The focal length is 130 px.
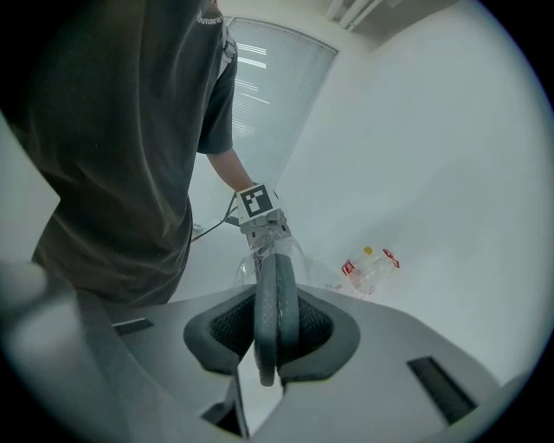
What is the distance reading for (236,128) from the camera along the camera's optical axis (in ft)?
3.54

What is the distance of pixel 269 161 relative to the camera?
4.047ft

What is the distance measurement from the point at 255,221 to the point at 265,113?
1.24 meters

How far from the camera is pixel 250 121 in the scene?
1051 millimetres

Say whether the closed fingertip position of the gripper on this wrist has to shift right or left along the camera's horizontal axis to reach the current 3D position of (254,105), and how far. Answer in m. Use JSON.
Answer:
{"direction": "left", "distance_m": 0.184}

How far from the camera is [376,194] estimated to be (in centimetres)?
42.5

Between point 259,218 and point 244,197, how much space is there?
55 mm

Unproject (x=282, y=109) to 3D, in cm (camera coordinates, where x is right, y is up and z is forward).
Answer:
(6.5, 101.4, 99.3)

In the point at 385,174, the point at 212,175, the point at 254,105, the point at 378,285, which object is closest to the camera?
the point at 378,285

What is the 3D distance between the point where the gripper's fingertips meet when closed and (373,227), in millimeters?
483

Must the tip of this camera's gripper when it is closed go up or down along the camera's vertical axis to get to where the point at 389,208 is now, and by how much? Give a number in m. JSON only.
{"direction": "up", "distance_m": 0.090}

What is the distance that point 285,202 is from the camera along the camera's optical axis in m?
1.26

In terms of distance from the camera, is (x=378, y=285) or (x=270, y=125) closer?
(x=378, y=285)

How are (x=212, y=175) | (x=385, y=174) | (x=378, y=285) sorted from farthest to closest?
(x=212, y=175)
(x=385, y=174)
(x=378, y=285)

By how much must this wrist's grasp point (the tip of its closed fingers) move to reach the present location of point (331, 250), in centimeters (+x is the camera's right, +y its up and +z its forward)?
(27.7, -9.8, 49.4)

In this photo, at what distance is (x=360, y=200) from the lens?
1.627 ft

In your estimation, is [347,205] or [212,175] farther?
[212,175]

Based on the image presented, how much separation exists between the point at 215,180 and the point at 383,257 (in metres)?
1.51

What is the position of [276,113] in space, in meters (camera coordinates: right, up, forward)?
(0.009, 0.978, 1.014)

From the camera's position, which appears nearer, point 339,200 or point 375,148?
point 375,148

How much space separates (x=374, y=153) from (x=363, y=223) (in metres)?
0.30

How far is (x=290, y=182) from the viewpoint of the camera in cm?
124.7

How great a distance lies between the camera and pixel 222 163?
32.3 centimetres

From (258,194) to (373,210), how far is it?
443mm

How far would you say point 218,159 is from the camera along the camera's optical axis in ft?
1.05

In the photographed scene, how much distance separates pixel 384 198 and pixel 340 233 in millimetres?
245

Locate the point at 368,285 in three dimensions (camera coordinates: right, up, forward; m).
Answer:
(0.297, -0.210, 0.342)
